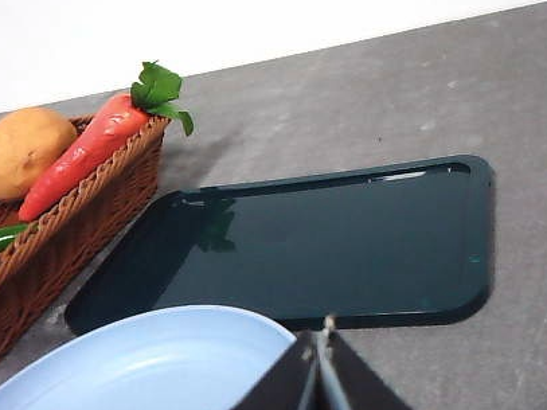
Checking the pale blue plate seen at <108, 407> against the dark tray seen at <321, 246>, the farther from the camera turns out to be the dark tray.
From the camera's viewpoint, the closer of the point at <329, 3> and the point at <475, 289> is the point at <475, 289>.
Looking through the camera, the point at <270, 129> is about 581 mm away.
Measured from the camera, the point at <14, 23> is 843 mm away.
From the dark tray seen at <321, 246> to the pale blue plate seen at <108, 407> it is 153 mm.
